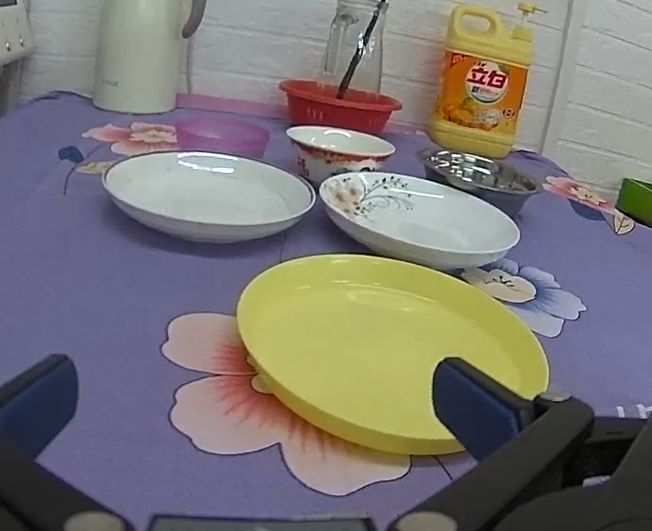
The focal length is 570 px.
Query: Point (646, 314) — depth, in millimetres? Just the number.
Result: 437
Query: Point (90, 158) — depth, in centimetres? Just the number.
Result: 54.7
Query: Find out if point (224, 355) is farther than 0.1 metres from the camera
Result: yes
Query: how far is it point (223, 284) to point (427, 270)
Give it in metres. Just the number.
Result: 0.142
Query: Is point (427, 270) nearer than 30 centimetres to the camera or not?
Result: no
